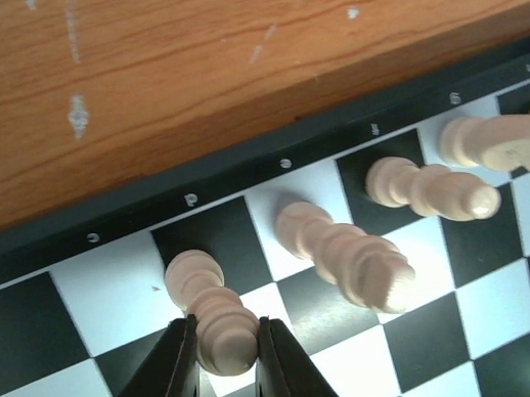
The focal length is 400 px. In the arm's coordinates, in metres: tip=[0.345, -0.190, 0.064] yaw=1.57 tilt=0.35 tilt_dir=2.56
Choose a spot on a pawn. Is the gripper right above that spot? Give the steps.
Pawn: pixel (457, 196)
Where the gripper would land: (228, 343)
Error right in the image: about 0.057 m
Error up in the image: about 0.034 m
Image right, in the arm's axes = (cos(yaw), sin(yaw)) = (cos(1.57), sin(1.57)) = (0.001, 1.000)
Image up, in the arm's axes = (-sin(yaw), cos(yaw)) = (-1.000, 0.001)
Move = error right * image right + error up * image up = 0.057 * (0.001, 1.000) + 0.034 * (-1.000, 0.001) = (-0.034, 0.057) m
Target = tip + move = (0.345, -0.190) + (-0.034, 0.057) = (0.311, -0.133) m
Distance to move = sqrt((-0.034)^2 + 0.057^2) = 0.066 m
Lined up (within 0.02 m)? 0.066 >= 0.02, so no
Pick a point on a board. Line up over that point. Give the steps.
Board: pixel (30, 324)
Where the gripper would land: (228, 343)
Error right in the image: about -0.054 m
Error up in the image: about -0.006 m, after correcting for the viewing angle (in raw pixels, the point is above the landing spot)
Image right, in the arm's axes = (cos(yaw), sin(yaw)) = (cos(1.57), sin(1.57)) = (0.001, 1.000)
Image up, in the arm's axes = (-sin(yaw), cos(yaw)) = (-1.000, 0.001)
Move = error right * image right + error up * image up = -0.054 * (0.001, 1.000) + (-0.006) * (-1.000, 0.001) = (0.006, -0.054) m
Target = tip + move = (0.345, -0.190) + (0.006, -0.054) = (0.351, -0.244) m
Distance to move = sqrt(0.006^2 + (-0.054)^2) = 0.054 m
Lined up to begin with (within 0.02 m)? 0.054 >= 0.02, so no
